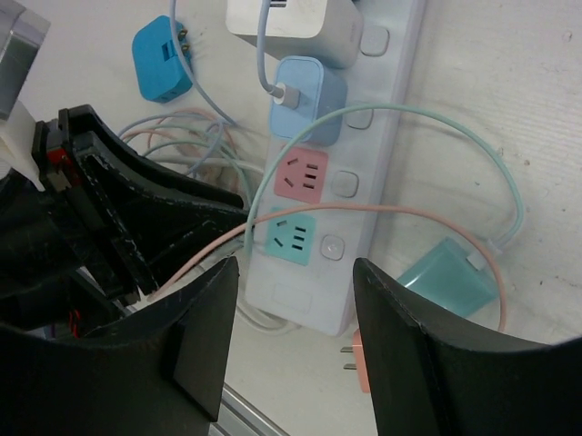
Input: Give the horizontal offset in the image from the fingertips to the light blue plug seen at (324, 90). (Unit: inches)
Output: right 0.6 in
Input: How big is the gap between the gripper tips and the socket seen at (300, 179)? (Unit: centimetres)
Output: approx. 9.8 cm
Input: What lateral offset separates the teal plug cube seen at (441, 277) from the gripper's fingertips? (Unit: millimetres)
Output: right 84 mm
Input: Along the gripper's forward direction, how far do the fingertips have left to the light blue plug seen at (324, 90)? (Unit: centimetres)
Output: approx. 9.2 cm
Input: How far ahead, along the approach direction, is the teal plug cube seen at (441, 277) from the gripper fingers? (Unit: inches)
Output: approx. 1.0 in
